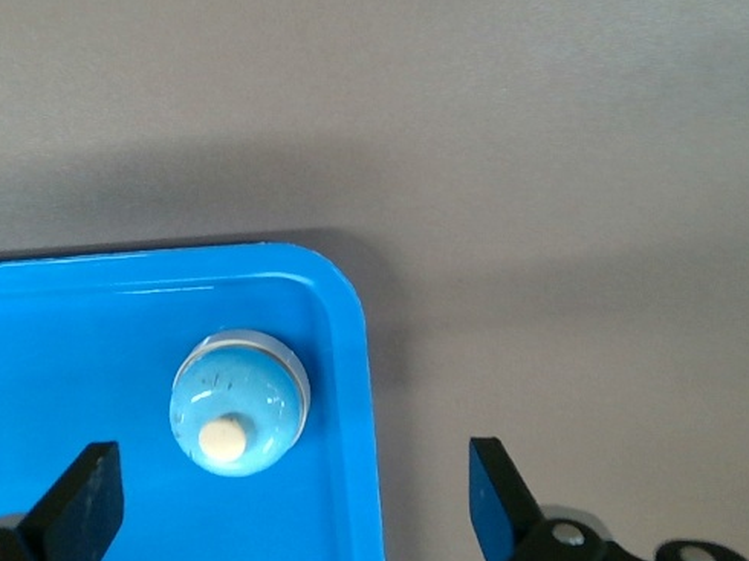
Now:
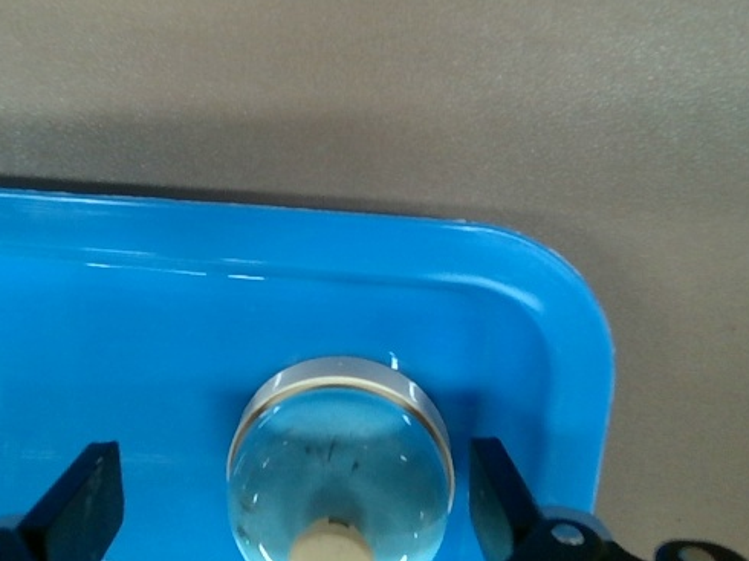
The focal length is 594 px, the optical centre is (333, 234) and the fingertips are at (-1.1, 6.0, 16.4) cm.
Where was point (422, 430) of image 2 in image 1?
[272, 361]
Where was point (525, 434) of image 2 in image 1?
[329, 358]
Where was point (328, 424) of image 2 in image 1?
[215, 366]
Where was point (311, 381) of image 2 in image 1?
[209, 346]
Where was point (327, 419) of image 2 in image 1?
[215, 364]
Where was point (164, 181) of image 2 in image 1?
[110, 239]
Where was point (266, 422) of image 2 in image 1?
[186, 372]
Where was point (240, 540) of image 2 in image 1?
[177, 440]
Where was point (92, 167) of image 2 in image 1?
[69, 237]
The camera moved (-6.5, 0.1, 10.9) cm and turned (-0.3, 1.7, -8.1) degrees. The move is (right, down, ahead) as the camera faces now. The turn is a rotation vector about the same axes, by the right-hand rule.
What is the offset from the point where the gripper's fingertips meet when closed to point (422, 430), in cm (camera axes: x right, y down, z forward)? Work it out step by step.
Match in image 1: (272, 361)
Lens distortion: small
With the camera's turn undone = (272, 361) rotated by (0.3, -1.7, 8.1) degrees = (237, 347)
Disparity in x = 237 − 422 = -185 px
Pixels from centre = 237 − 333 = -96 px
Depth = (focal length × move right − pixels from centre × move ahead) ÷ disparity = (594 × (-6.5) − (-96) × 10.9) ÷ (-185) = (-3861 − (-1046.4)) ÷ (-185) = -2814.6 ÷ (-185) = 15.2 cm
Right of the camera = (x − centre x) × depth ÷ focal length = (422 − 333) × 15.2 ÷ 594 = 2.3 cm
Down from the camera = (y − centre y) × depth ÷ focal length = (430 − 234) × 15.2 ÷ 594 = 5.0 cm
Offset = (right, down, depth) − fingertips = (2.3, 5.0, 15.2) − (-1.1, 6.0, 16.4) = (3.4, -1.0, -1.2) cm
Between the fingers? maybe
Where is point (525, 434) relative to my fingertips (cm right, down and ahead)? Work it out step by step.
Match in image 1: (329, 358)
Lens distortion: small
With the camera's turn undone = (329, 358) rotated by (0.3, -1.7, 8.1) degrees = (294, 352)
Disparity in x = 294 − 525 = -231 px
Pixels from centre = 294 − 333 = -39 px
Depth = (focal length × move right − pixels from centre × move ahead) ÷ disparity = (594 × (-6.5) − (-39) × 10.9) ÷ (-231) = (-3861 − (-425.1)) ÷ (-231) = -3435.9 ÷ (-231) = 14.9 cm
Right of the camera = (x − centre x) × depth ÷ focal length = (525 − 333) × 14.9 ÷ 594 = 4.8 cm
Down from the camera = (y − centre y) × depth ÷ focal length = (434 − 234) × 14.9 ÷ 594 = 5.0 cm
Offset = (right, down, depth) − fingertips = (4.8, 5.0, 14.9) − (-1.1, 6.0, 16.4) = (5.9, -1.0, -1.5) cm
Between the fingers? no
